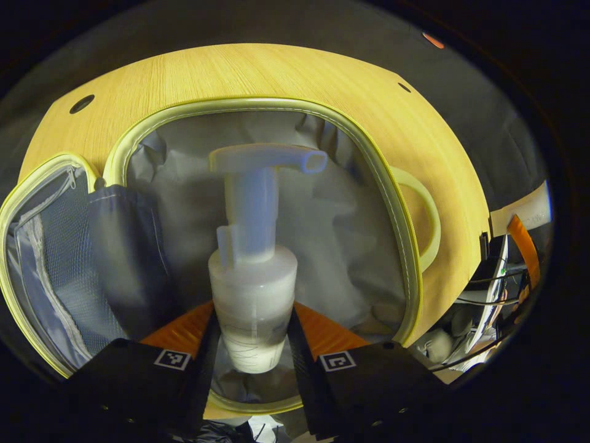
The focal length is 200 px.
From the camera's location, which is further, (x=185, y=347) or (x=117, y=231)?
(x=117, y=231)

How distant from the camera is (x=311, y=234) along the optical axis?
205 mm

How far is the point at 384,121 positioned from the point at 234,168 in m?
0.402

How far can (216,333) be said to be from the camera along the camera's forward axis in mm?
94

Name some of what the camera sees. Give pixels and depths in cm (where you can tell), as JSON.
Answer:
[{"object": "white pump bottle", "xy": [252, 289], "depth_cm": 7.5}, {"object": "open suitcase", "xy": [391, 203]}, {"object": "lid", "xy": [47, 264]}]

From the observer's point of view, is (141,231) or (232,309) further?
(141,231)

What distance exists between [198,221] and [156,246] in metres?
0.047

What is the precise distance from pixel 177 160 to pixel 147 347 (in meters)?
0.177

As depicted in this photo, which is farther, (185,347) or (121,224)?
(121,224)

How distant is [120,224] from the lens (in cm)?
9.6

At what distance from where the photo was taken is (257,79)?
244mm

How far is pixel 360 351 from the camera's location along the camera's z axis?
68 millimetres

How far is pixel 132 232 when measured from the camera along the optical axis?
0.106 meters

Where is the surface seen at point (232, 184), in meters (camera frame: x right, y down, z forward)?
(-0.023, -0.016, 0.069)

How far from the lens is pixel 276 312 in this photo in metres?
0.086

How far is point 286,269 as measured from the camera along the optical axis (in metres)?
0.085

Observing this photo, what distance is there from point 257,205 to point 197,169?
13.2cm

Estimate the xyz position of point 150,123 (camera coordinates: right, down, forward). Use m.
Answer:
(-0.119, -0.101, 0.117)
